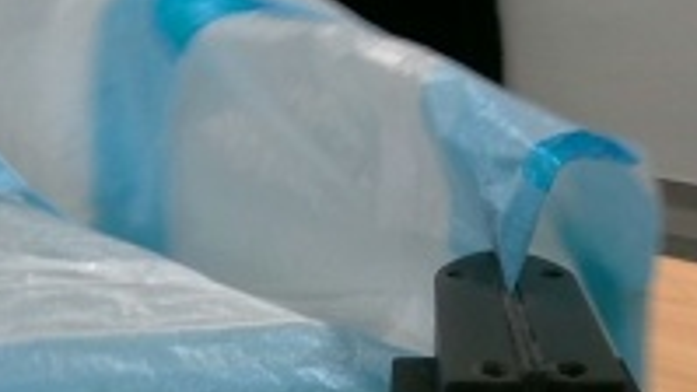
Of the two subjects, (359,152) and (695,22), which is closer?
(359,152)

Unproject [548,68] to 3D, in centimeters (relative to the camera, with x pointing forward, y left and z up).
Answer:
(191.5, -50.6, 32.0)

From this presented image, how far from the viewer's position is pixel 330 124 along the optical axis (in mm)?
150

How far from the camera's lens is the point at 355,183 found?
0.148 m

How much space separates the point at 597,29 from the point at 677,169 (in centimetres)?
39.2

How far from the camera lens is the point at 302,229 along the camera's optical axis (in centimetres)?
15.6

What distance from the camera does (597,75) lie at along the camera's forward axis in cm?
184.2

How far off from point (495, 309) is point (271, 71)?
0.080 m

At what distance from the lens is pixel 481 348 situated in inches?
3.33

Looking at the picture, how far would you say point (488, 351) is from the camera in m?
0.084

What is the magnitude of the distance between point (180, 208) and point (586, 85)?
6.015ft

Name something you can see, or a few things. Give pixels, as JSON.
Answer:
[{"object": "bag", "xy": [551, 183]}]

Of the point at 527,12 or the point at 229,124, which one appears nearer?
the point at 229,124

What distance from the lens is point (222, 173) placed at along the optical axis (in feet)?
0.541

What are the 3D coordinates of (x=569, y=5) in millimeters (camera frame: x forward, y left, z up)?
(1815, -528, 452)

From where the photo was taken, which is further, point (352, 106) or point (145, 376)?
point (352, 106)

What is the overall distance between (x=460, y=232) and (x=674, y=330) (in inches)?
15.40

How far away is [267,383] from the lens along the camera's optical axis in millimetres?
126
